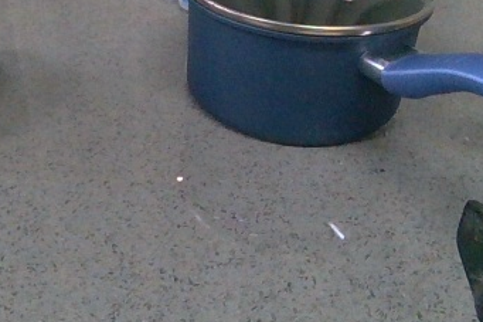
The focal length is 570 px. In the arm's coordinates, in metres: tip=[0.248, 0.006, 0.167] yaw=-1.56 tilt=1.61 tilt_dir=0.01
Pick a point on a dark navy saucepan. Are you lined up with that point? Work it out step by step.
Dark navy saucepan: at (305, 60)
Spot straight below the gripper: below the image
Offset right in the image ≈ 0.071 m
Offset up in the image ≈ 0.227 m
Image right, in the arm's axes = (cos(yaw), sin(yaw)) = (cos(-1.56), sin(-1.56)) = (0.011, -1.000)
Image up, in the arm's axes = (-sin(yaw), cos(yaw)) = (1.000, 0.011)
Move = offset right × image right + offset up × image up = 0.071 × (0.011, -1.000) + 0.227 × (1.000, 0.011) = (0.228, -0.069) m
Target = tip + move = (0.248, 0.006) + (0.228, -0.069) = (0.476, -0.063) m
Length of the move = √(0.228² + (-0.069)²) = 0.238 m
Lined up (within 0.02 m)? 0.238 ≥ 0.02, so no
